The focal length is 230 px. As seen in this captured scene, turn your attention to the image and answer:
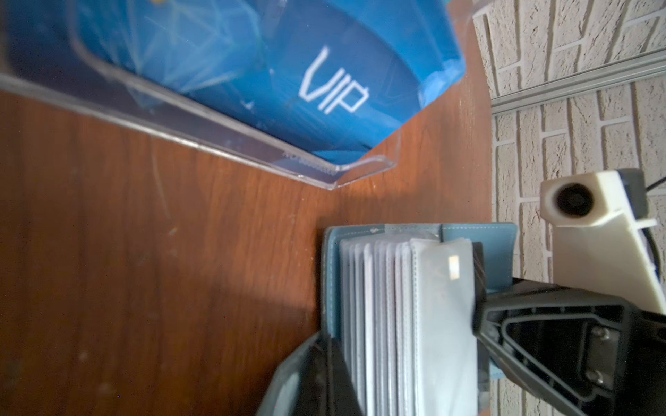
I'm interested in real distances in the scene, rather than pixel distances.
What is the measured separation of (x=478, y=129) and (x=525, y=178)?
0.255 m

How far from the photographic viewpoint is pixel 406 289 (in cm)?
8.7

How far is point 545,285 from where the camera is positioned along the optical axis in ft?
0.506

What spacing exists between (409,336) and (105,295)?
90mm

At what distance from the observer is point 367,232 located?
11.1cm

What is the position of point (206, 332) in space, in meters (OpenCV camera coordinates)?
(-0.034, 0.031, 0.066)

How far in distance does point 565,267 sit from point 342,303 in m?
0.180

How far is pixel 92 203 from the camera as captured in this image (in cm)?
4.9

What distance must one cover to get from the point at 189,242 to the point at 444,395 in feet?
0.378

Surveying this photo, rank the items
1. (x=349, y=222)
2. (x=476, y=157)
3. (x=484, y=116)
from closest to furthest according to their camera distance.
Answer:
(x=349, y=222), (x=476, y=157), (x=484, y=116)

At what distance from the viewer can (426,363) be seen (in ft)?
0.297

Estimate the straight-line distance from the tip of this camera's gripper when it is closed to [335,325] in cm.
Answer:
1.0

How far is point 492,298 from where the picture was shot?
0.132m

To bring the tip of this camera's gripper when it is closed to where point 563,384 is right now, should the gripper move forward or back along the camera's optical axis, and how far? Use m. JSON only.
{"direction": "forward", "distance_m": 0.026}

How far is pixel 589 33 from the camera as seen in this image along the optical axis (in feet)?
1.454

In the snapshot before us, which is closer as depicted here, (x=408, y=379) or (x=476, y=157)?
(x=408, y=379)

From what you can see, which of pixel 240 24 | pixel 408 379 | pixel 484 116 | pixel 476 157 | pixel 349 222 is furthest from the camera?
pixel 484 116

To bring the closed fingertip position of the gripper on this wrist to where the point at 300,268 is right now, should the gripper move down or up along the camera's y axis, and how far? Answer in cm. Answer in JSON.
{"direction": "up", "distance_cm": 3.1}

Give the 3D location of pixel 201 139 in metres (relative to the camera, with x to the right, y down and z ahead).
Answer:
(-0.033, -0.019, 0.063)

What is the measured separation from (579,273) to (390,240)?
16.5cm

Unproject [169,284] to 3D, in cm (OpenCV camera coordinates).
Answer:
(-4.0, 1.6, 5.9)

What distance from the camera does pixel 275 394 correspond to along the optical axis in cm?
7.4

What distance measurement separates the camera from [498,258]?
0.146 m

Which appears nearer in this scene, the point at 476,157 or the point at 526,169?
the point at 476,157

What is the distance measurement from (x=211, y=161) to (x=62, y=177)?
0.097ft

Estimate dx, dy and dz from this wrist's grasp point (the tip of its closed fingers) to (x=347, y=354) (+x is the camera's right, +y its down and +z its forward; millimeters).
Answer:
(9, 1, 0)

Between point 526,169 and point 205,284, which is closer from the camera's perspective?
point 205,284
